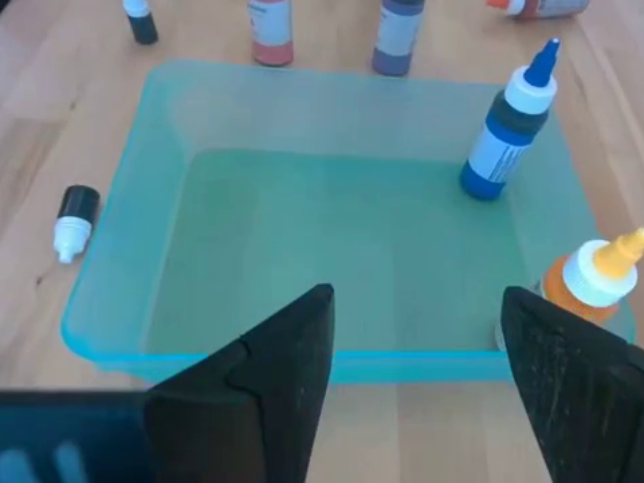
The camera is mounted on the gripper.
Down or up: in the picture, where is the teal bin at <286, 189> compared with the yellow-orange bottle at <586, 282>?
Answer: up
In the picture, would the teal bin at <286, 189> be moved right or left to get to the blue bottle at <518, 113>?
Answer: right
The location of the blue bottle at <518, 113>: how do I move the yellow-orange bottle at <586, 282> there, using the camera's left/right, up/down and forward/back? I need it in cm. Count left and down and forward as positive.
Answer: 0.8, -9.5, 7.0
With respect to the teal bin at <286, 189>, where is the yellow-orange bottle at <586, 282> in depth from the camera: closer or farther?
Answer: closer
